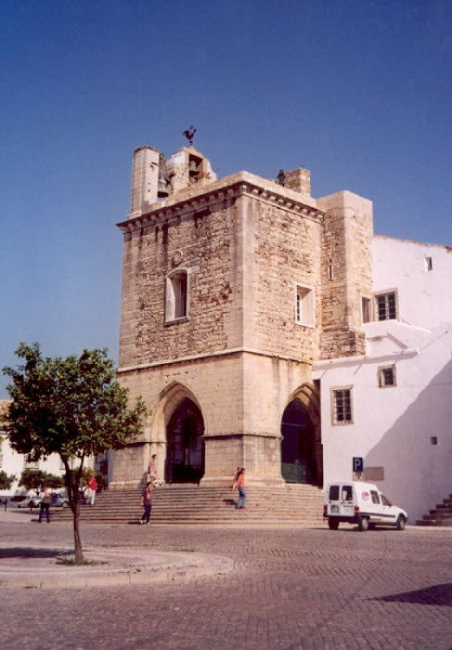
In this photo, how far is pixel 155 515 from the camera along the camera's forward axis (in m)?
25.2

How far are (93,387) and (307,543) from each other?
6.27 metres

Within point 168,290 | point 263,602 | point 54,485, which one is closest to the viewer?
point 263,602

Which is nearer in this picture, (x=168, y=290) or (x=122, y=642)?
(x=122, y=642)

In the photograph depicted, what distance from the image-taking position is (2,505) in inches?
1874

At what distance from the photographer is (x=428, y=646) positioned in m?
5.68

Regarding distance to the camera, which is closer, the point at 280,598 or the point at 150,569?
the point at 280,598

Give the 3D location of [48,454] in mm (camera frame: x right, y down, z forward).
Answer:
(-2972, 2171, 12117)

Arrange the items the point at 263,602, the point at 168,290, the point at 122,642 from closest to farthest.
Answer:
the point at 122,642 < the point at 263,602 < the point at 168,290

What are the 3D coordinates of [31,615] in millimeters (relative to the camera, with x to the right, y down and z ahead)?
(-1934, 2878, 7172)

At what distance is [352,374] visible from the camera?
28.5 m

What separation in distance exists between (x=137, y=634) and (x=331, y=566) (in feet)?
18.3

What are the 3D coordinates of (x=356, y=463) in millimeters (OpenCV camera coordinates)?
(4597, 4874, 25391)

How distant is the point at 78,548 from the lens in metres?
11.5

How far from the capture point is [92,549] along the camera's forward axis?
14.2 metres

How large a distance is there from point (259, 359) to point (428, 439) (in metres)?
7.13

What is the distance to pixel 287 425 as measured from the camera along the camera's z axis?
101 feet

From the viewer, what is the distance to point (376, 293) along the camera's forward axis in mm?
32094

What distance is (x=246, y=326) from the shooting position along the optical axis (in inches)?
1114

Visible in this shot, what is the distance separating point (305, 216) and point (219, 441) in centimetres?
1085

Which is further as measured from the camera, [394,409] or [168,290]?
[168,290]

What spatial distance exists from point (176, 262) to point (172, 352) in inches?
158

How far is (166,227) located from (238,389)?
8996mm
